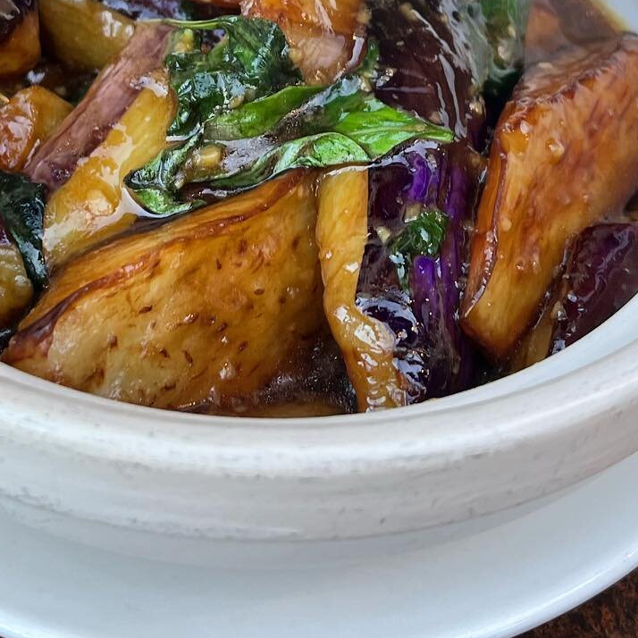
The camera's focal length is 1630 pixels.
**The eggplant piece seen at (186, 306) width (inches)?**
1.3

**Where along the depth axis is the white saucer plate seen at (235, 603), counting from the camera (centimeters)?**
27.2

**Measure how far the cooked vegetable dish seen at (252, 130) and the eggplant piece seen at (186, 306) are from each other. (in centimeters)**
4.0

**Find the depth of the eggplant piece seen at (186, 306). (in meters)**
0.279

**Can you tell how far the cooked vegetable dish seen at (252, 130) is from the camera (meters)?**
0.304

